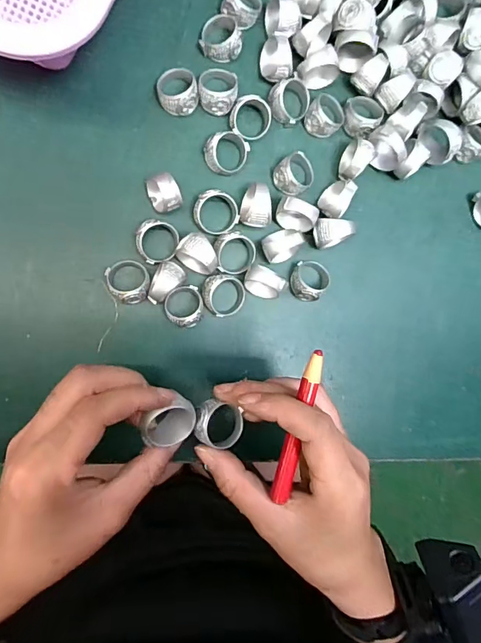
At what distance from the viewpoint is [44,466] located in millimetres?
176

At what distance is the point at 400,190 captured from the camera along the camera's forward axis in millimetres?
305

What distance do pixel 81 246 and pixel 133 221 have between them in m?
0.036

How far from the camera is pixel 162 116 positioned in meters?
0.280

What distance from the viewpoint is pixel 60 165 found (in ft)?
0.888

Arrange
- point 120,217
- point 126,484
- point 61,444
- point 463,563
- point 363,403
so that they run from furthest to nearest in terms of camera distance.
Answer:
point 363,403
point 120,217
point 463,563
point 126,484
point 61,444

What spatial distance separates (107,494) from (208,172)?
198mm

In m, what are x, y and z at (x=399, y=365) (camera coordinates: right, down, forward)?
(0.111, 0.031, 0.312)

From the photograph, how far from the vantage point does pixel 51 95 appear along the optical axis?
0.269 m

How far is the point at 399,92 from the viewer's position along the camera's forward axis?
0.284 metres

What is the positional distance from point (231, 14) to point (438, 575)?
343 mm

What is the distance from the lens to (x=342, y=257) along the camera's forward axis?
0.989ft

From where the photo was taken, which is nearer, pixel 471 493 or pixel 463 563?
pixel 463 563

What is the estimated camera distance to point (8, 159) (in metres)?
0.265

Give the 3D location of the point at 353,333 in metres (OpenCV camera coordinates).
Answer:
(0.078, 0.008, 0.306)

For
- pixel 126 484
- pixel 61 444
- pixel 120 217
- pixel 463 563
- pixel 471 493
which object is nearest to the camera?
pixel 61 444

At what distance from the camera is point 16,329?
0.881 ft

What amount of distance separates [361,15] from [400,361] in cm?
22.3

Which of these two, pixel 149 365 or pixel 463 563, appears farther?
pixel 149 365

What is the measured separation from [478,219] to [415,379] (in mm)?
121

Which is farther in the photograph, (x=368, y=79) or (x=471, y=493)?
(x=471, y=493)

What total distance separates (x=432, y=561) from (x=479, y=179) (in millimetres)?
250

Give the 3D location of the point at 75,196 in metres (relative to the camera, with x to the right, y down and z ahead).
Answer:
(-0.102, -0.078, 0.273)
